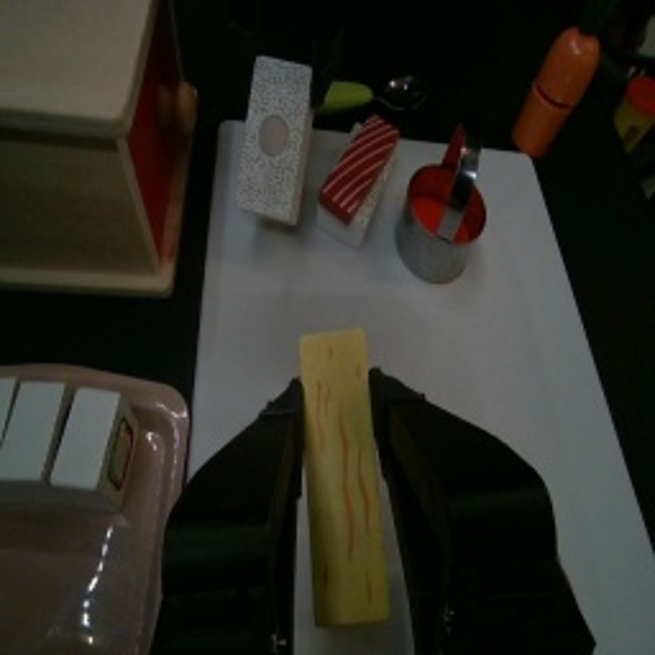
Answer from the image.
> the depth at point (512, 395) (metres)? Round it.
0.25 metres.
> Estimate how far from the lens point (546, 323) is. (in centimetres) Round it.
Roughly 27 centimetres.
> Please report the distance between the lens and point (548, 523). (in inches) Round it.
It's 3 inches away.
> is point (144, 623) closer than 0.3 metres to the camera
Yes
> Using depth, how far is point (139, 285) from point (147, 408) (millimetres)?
I'd say 58 millimetres.
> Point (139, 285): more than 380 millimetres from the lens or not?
No
